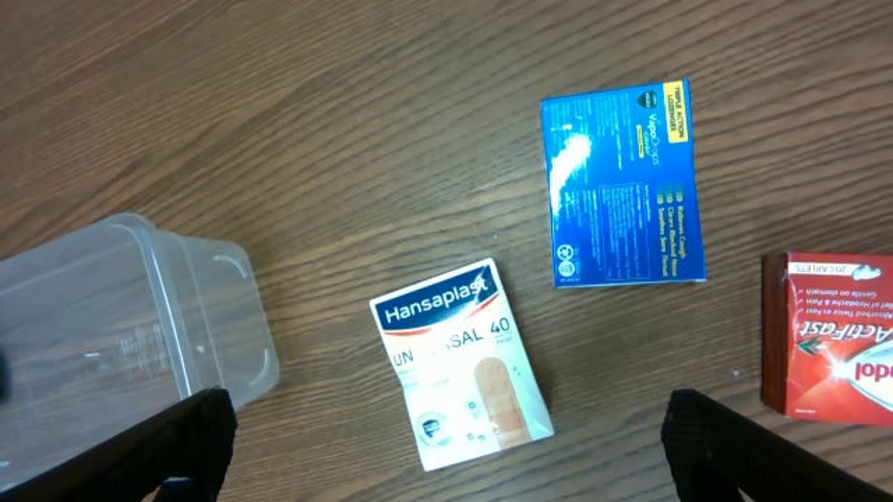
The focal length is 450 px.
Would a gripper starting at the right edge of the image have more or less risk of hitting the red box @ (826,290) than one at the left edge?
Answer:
More.
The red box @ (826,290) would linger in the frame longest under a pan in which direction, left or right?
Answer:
Right.
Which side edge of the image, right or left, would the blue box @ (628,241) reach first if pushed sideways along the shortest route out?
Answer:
Right.
